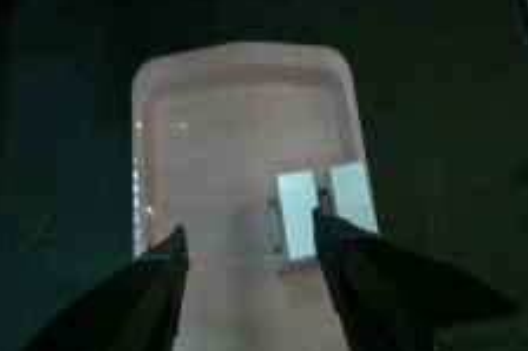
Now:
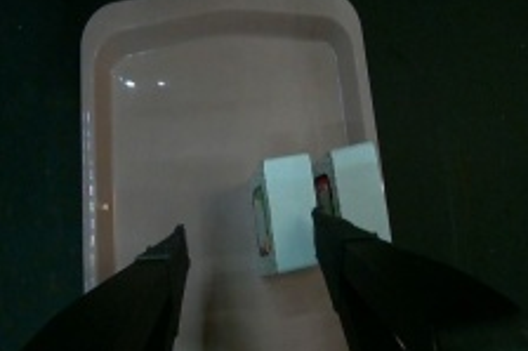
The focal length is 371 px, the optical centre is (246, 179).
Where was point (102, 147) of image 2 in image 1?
[148, 169]
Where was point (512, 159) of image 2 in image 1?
[477, 178]
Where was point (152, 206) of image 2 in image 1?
[187, 216]
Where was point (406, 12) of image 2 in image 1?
[387, 64]
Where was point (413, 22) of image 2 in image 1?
[393, 71]
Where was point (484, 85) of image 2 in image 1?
[452, 120]
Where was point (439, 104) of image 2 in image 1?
[416, 135]
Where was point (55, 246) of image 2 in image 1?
[109, 248]
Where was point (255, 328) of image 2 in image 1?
[271, 315]
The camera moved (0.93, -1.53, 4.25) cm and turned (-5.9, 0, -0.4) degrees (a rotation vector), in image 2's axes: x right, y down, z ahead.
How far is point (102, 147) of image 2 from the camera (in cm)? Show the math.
Same point in image 1: (148, 169)
Lens distortion: small, but non-square pixels can throw off triangulation
Depth by eye ≈ 16.9 cm
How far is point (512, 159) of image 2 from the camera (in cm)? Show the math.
Same point in image 1: (477, 178)
Lens distortion: small
Without the rotation = (477, 178) rotated by (5.9, 0, 0.4) degrees = (478, 141)
Parallax in x = 478 - 512 = -34 px
Pixels from centre = 478 - 246 = 232 px
Depth = (focal length · move right - pixels from centre · move ahead) / parallax = (371 · 0.93 - 232 · 4.25) / (-34) = (345.03 - 986) / (-34) = -640.97 / (-34) = 18.9 cm
